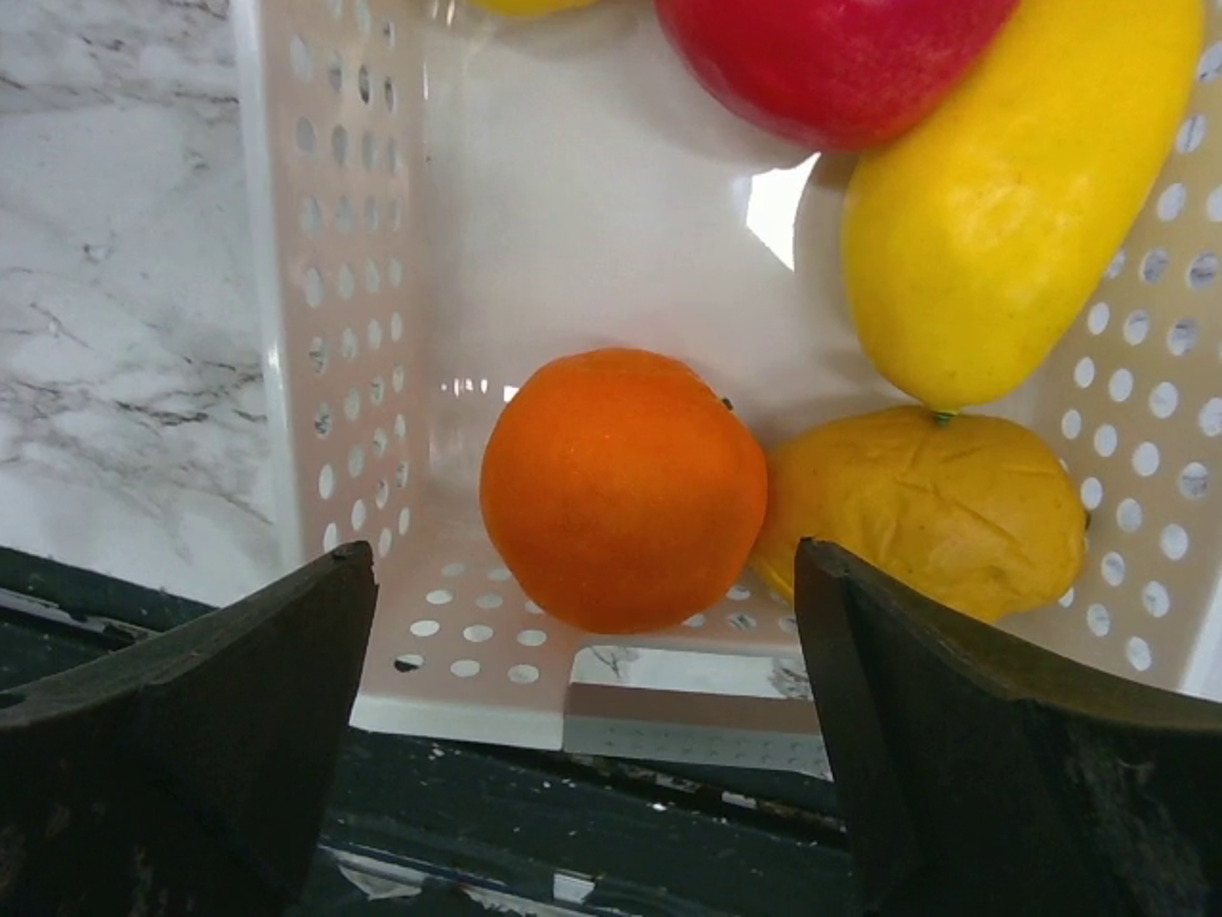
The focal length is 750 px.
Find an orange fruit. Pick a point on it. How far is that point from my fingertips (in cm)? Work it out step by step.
Where the fingertips would meet: pixel (587, 562), depth ≈ 14.9 cm
Orange fruit: pixel (621, 476), depth ≈ 17.1 cm
Ahead = object depth - fingertip depth = 17.1 - 14.9 = 2.2 cm
Right of the fingertips ≈ 0.7 cm
Down from the fingertips ≈ -1.7 cm
Straight-line distance = sqrt(ahead^2 + right^2 + down^2) = sqrt(2.2^2 + 0.7^2 + (-1.7)^2) = 2.9 cm
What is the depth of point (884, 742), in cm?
10.3
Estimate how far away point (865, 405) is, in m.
0.23
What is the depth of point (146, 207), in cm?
22.7
